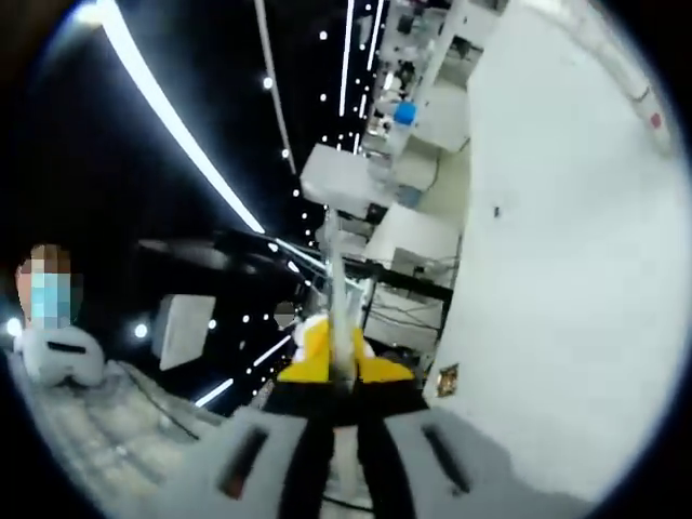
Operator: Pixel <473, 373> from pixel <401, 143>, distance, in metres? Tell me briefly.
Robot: Straight-line distance, pixel <473, 373> to pixel <401, 143>: 3.13 metres.
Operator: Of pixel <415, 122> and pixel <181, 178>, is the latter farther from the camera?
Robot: No
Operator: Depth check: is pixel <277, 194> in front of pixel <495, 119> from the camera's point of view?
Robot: No
